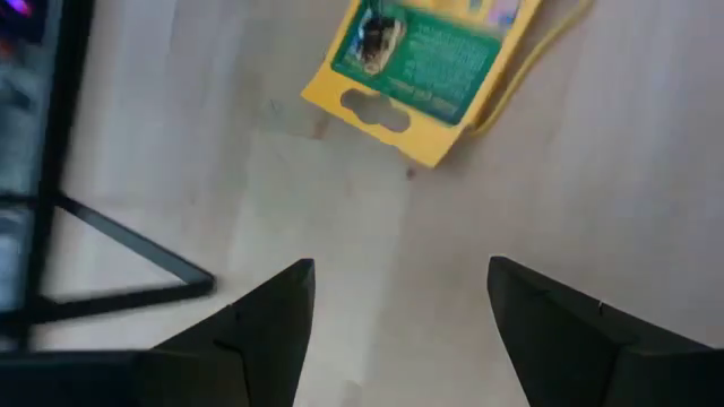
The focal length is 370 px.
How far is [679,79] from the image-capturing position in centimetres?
10.1

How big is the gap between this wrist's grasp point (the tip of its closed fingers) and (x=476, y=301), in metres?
0.04

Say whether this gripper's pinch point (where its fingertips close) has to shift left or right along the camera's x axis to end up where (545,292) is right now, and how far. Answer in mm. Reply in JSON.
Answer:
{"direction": "right", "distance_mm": 29}

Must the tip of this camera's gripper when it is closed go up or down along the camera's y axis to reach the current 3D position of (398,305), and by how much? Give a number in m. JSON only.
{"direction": "down", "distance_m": 0.021}

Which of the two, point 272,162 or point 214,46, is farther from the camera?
point 214,46

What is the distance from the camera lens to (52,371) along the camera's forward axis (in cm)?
3.6

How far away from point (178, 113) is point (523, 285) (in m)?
0.23

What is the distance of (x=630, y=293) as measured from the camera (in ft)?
0.35

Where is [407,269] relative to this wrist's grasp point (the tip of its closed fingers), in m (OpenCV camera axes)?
(0.007, 0.006, 0.037)

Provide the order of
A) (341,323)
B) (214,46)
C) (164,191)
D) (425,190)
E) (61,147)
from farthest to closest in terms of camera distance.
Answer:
1. (61,147)
2. (164,191)
3. (214,46)
4. (341,323)
5. (425,190)

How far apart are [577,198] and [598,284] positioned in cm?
2.7

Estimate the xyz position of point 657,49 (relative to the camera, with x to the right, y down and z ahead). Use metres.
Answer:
(0.084, -0.045, 0.104)

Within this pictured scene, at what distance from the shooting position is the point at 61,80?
0.936 ft

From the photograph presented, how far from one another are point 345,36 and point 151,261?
0.676ft

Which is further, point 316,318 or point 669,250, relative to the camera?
point 316,318

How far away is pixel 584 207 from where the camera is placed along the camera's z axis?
11.4 cm

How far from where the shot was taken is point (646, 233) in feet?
0.34

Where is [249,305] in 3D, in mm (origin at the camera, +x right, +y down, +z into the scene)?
(-24, 20, 75)

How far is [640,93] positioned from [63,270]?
1.351ft

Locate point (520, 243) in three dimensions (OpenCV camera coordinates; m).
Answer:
(0.053, 0.012, 0.124)

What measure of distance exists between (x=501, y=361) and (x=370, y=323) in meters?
0.05

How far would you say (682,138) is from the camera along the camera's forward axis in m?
0.10

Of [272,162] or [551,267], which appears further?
[272,162]

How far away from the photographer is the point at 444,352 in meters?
0.14

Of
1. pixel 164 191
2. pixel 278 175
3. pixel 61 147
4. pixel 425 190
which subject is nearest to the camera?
pixel 425 190

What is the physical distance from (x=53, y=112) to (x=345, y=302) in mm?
292

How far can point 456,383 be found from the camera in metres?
0.14
